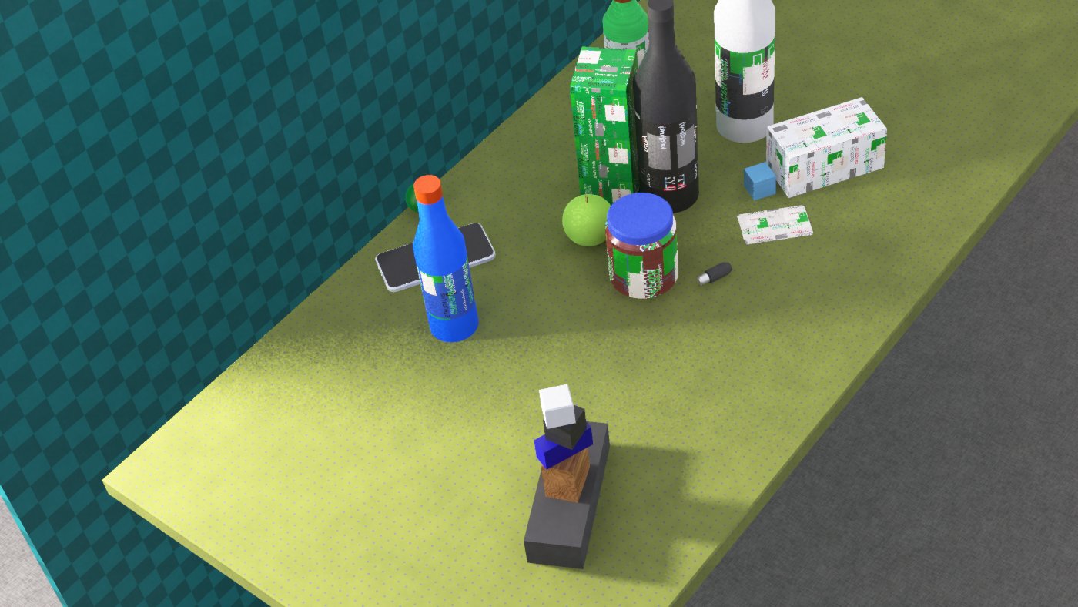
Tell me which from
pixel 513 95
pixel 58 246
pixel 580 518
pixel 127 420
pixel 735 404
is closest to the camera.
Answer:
pixel 580 518

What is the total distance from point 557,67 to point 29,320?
3.634 feet

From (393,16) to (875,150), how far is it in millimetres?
765

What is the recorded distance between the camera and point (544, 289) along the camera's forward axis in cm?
200.6

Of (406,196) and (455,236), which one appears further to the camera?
(406,196)

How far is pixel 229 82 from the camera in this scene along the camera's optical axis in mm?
2190

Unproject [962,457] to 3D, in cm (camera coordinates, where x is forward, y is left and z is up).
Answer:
(293.1, -76.2, -27.6)

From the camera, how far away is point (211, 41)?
2.132 meters

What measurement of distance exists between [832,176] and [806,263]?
14.5 cm

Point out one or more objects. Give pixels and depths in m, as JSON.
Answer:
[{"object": "box", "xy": [605, 122], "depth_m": 1.988}, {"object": "card", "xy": [775, 224], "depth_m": 2.044}]

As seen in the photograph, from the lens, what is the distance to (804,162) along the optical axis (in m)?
2.039

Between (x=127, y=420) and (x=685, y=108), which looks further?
(x=127, y=420)

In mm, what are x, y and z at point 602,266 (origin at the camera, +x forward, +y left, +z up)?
(2023, -79, 46)

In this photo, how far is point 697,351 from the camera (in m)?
1.914

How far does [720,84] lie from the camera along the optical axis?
2.106 meters

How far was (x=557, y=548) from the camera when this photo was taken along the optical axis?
1.702 metres

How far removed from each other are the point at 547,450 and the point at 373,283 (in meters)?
0.457

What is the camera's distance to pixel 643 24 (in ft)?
7.074
